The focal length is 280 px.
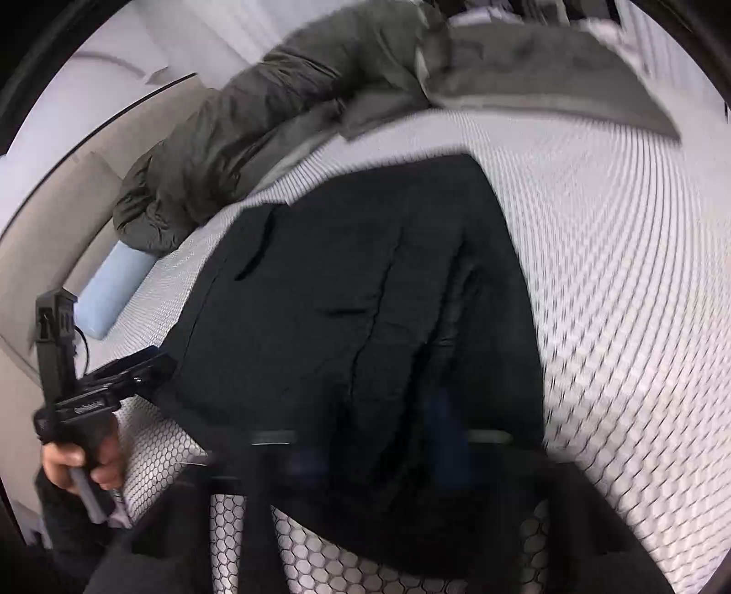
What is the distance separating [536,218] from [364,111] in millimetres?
453

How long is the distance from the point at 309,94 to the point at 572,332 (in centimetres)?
64.5

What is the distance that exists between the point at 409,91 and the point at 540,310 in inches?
19.58

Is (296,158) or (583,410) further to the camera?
(296,158)

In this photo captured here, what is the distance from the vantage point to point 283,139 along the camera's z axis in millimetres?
502

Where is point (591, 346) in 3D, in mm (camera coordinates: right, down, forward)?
(125, 21, 125)

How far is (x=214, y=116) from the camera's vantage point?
0.45 m

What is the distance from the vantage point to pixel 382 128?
1.448 ft

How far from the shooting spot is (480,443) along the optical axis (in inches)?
2.98

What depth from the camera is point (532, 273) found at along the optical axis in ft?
0.55

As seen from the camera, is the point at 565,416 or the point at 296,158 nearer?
the point at 565,416

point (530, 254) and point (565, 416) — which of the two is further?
point (530, 254)

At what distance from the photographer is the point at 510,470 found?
6.2 centimetres

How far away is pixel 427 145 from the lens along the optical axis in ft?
1.09

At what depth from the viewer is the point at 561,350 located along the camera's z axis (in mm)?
134

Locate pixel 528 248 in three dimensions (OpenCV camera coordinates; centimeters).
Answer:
(11.3, -4.5, 17.9)

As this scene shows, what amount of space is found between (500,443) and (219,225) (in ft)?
2.06
